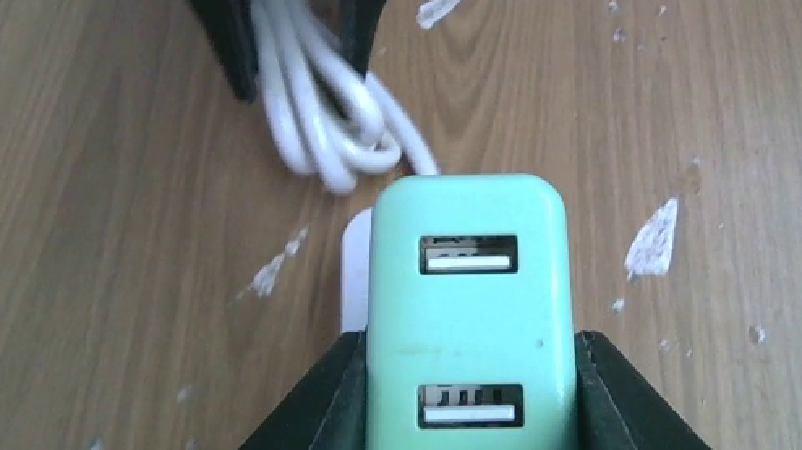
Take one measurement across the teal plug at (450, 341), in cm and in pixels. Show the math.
True size ≈ 2.5 cm
Edges: (368, 341), (572, 341)
Size in pixels = 572 − 368 = 204 px
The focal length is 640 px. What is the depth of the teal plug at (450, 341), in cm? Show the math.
Distance = focal length × true size / size in pixels = 640 × 2.5 / 204 = 7.8 cm
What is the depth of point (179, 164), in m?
0.225
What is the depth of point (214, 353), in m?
0.198
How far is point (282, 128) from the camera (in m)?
0.195
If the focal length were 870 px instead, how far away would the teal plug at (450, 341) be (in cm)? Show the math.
Distance = focal length × true size / size in pixels = 870 × 2.5 / 204 = 10.7 cm
